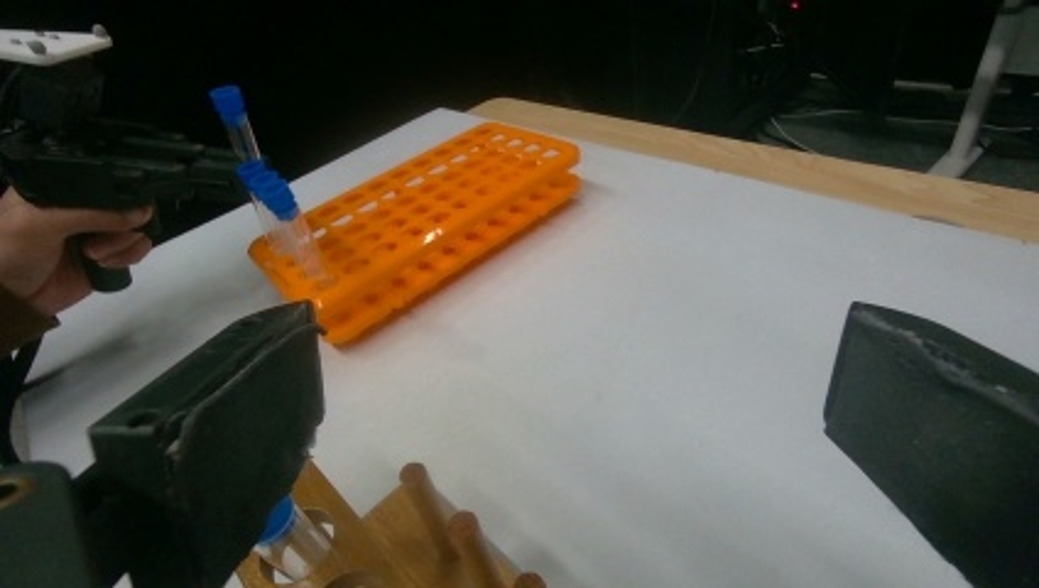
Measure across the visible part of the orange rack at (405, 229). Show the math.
True size ≈ 24.0 cm
Edges: (288, 298), (570, 145)
Size in the image = √((570 − 288)² + (298 − 145)²) = 321 px
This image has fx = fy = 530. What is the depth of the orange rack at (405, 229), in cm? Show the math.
Depth = focal length × true size ÷ size in the image = 530 × 24.0 ÷ 321 = 39.6 cm
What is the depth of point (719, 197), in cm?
41.6
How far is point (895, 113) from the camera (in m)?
1.767
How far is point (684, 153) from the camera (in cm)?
52.3
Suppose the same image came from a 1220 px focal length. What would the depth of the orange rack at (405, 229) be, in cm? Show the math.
Depth = focal length × true size ÷ size in the image = 1220 × 24.0 ÷ 321 = 91.2 cm
